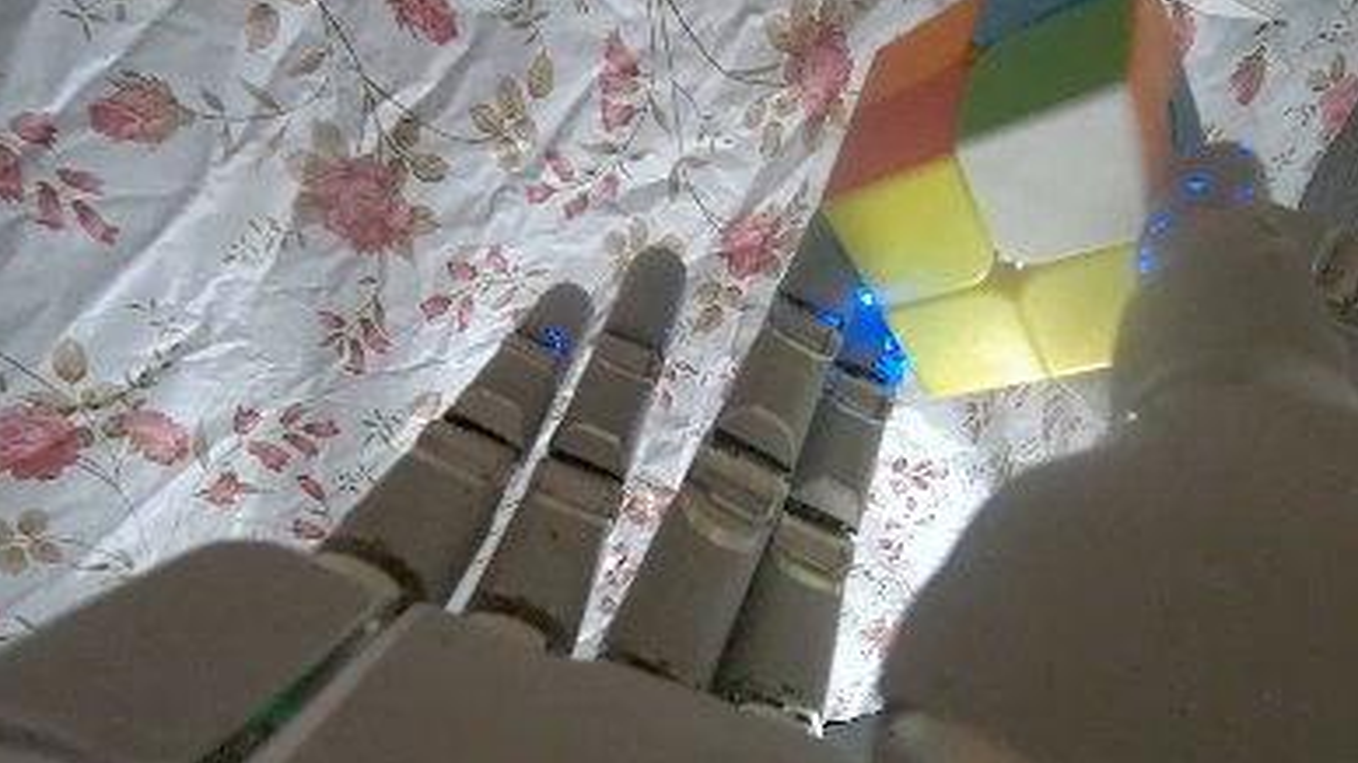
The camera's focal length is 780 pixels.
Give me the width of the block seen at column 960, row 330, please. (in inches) 0.8in or so.
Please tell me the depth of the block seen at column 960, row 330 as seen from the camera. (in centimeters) Around 14.0cm.
